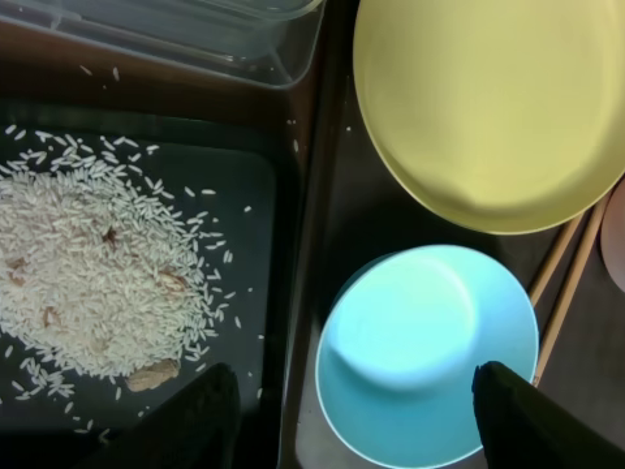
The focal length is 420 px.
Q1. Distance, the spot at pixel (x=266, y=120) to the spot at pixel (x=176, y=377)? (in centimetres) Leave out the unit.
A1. 14.9

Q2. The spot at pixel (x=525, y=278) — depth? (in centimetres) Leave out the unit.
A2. 25.9

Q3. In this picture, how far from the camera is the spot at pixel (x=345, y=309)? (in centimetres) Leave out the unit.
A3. 24.5

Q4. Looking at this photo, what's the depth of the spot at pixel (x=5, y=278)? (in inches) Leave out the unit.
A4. 8.7

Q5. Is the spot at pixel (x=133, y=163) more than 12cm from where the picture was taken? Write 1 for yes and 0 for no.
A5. 1

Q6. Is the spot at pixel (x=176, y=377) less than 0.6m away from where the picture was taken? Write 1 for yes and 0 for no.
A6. 1

